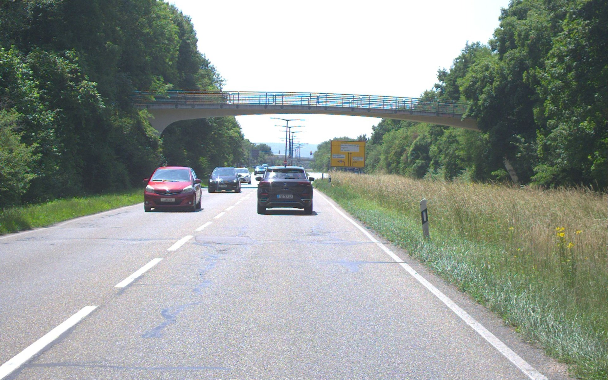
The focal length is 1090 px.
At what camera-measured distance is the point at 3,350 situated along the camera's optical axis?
28.5 ft

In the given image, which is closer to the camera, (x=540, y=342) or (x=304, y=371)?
(x=304, y=371)

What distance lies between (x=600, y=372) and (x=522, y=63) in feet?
220

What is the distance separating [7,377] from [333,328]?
3.51 meters

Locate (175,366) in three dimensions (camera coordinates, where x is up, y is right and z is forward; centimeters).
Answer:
(-135, -95, 819)

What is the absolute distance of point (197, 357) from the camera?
8644 mm

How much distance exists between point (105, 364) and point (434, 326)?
11.4 ft

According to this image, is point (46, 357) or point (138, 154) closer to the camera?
point (46, 357)

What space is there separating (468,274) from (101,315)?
527cm

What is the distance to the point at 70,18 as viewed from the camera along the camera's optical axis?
52220mm

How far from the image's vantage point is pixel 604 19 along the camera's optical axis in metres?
45.7

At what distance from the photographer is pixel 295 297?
40.9 ft

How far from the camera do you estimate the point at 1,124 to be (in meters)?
34.2

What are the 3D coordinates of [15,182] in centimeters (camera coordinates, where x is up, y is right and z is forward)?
(12, -871, 3295)

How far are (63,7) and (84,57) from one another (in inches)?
121

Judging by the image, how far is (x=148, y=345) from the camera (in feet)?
29.8

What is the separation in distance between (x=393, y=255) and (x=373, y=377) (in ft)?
34.6

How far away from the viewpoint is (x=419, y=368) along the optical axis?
8.30 m

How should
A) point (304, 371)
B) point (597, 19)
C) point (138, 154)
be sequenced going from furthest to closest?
point (138, 154)
point (597, 19)
point (304, 371)

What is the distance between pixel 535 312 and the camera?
10.5 meters

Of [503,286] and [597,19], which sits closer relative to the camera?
[503,286]

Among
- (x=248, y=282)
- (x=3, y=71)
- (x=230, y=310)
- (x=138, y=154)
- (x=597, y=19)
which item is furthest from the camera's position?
(x=138, y=154)

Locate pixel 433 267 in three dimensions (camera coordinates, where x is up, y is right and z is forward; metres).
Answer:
(-1.21, 1.96, 16.25)
